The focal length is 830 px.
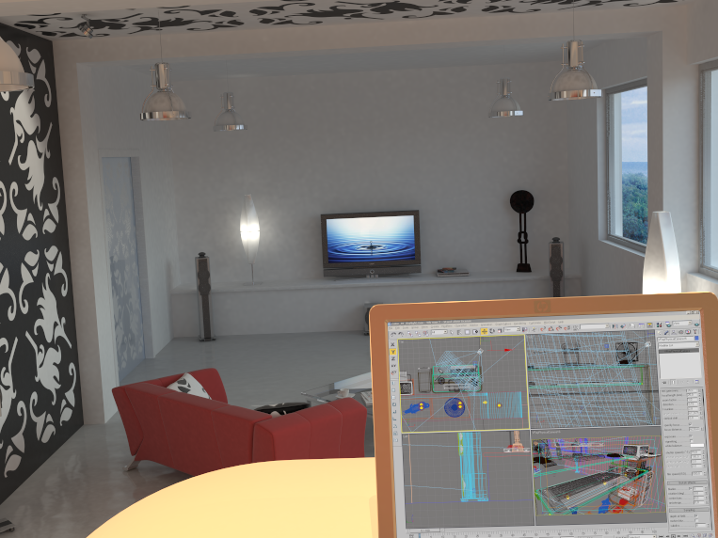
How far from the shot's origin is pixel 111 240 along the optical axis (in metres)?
9.03

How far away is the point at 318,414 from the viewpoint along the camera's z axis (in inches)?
218

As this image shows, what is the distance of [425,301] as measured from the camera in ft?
37.0

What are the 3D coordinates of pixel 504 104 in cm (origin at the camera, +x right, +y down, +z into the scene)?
(155, -175, 892)

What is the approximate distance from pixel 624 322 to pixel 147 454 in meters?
5.67

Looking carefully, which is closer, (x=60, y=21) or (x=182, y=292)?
(x=60, y=21)

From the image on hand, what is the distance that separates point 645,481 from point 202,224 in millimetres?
10999

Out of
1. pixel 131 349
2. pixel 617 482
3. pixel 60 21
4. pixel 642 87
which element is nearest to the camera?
pixel 617 482

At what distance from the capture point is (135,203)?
392 inches

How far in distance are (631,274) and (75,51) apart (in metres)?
6.03

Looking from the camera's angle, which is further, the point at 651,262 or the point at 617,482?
the point at 651,262

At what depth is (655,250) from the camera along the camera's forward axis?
7034mm

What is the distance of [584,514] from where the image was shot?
1.11 metres

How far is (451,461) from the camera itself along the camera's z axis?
1.11 metres

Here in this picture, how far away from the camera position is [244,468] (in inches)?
69.8

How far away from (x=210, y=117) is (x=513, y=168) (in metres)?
4.28

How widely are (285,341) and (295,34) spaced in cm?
471

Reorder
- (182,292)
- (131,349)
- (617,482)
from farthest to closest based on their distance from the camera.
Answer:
(182,292)
(131,349)
(617,482)

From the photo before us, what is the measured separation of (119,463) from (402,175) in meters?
6.26

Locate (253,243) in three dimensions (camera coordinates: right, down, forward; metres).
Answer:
(-1.45, -0.36, 11.43)

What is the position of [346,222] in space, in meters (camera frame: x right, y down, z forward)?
(-0.17, -0.64, 11.50)

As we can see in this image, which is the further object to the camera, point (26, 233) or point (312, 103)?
point (312, 103)

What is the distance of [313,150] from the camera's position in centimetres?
1161
